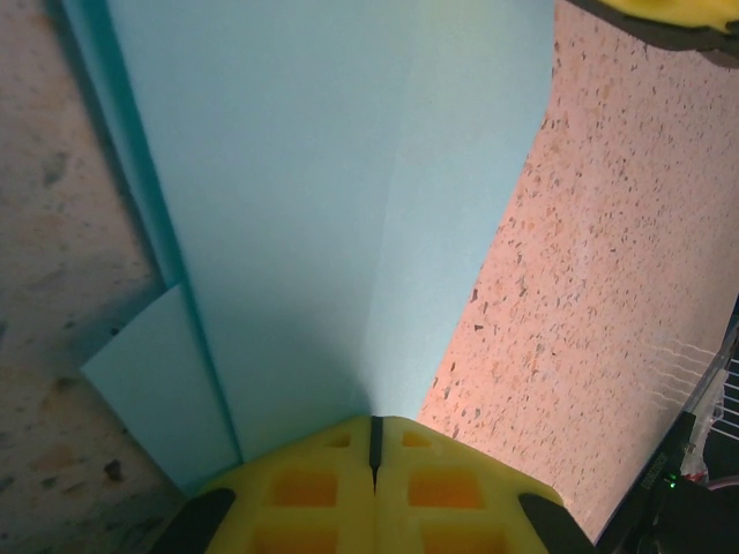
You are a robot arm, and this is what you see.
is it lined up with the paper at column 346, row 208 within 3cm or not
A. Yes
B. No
B.
